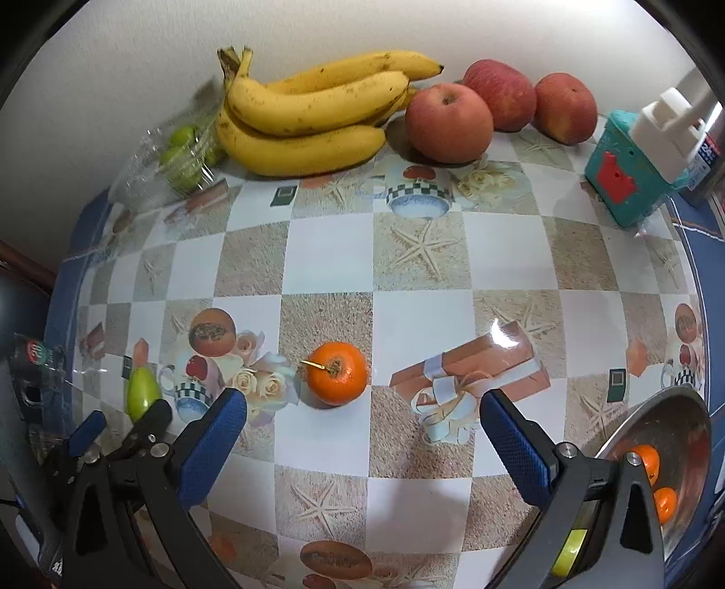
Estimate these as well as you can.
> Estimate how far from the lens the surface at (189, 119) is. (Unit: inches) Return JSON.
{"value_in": 10.0}
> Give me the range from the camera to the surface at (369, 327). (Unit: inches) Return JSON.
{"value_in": 7.1}
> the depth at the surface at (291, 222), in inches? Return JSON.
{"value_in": 8.4}
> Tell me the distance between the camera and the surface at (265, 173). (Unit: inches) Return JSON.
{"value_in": 8.7}
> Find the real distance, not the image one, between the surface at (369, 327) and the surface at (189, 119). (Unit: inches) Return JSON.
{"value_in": 14.5}
